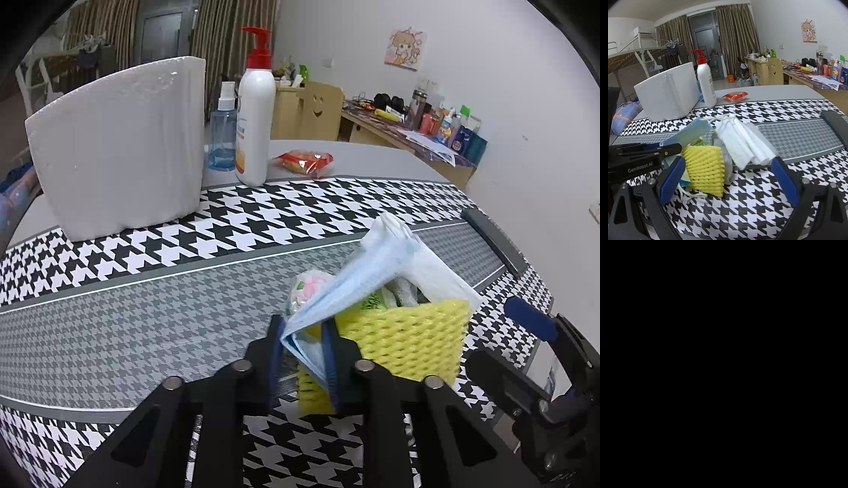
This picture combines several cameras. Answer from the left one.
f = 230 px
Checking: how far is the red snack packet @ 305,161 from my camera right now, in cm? Approx. 30.6 centimeters.
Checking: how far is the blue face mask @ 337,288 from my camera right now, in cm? Approx. 11.9 centimeters.
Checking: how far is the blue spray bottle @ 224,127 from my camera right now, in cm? Approx. 25.4 centimeters.
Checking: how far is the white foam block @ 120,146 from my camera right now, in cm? Approx. 12.8 centimeters.
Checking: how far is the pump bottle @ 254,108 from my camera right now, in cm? Approx. 20.2 centimeters.
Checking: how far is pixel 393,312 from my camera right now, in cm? Approx. 12.2 centimeters.
